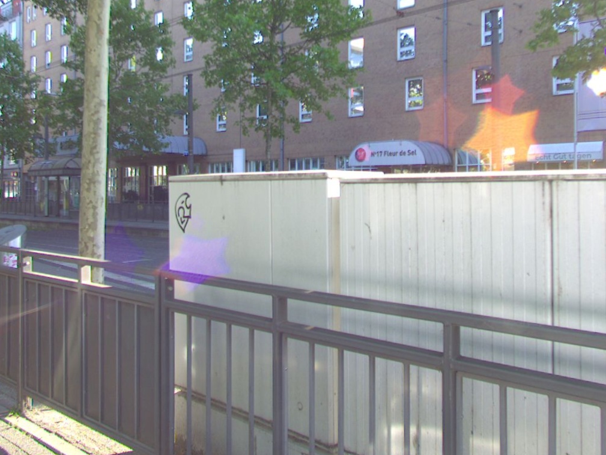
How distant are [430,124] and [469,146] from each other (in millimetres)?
2493

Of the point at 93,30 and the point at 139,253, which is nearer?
the point at 93,30

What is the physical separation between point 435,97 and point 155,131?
48.3 feet

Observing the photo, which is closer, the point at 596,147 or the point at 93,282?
the point at 93,282

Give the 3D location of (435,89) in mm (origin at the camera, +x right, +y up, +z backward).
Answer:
(6894, 7031, -31335)

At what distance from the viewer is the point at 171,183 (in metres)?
3.05

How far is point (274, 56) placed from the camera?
22.0 meters

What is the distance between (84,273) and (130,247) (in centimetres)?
837

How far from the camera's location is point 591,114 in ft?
73.1

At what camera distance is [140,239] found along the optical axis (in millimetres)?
21964

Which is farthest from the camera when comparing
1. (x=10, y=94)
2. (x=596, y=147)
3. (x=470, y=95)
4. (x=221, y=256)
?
(x=10, y=94)

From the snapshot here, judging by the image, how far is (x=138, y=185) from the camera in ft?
163

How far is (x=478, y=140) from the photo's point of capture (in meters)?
30.0

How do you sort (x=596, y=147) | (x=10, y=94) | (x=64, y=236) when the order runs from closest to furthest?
(x=64, y=236), (x=596, y=147), (x=10, y=94)

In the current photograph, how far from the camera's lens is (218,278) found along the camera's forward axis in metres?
11.4

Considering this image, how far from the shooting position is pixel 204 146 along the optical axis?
1715 inches

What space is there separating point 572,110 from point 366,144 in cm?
964

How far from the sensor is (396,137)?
108 feet

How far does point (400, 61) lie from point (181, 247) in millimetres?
19591

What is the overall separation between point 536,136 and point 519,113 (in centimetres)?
139

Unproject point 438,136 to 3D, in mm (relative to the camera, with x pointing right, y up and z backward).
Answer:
(7056, 4648, -31335)

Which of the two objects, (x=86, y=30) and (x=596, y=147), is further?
(x=596, y=147)

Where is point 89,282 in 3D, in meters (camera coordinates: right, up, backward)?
(-3.41, -0.85, -9.49)
